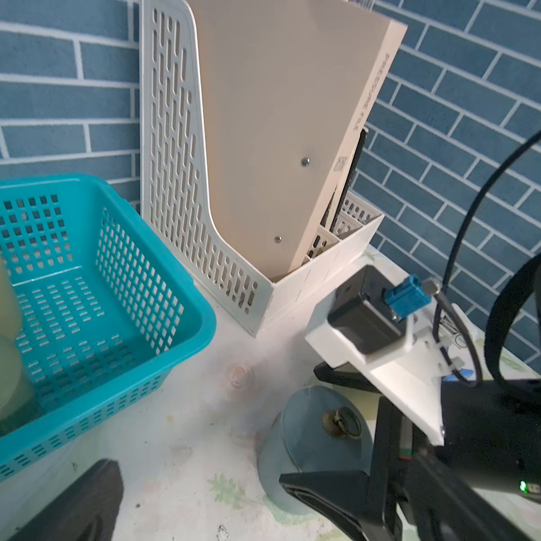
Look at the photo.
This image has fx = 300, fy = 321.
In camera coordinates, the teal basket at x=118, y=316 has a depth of 36.4 cm.
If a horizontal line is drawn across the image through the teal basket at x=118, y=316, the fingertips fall below it.
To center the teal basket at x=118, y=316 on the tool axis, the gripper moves 17.4 cm left and 10.3 cm down.
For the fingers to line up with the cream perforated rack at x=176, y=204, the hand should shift 11.8 cm left.
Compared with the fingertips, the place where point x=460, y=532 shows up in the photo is lower.
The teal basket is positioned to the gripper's left.
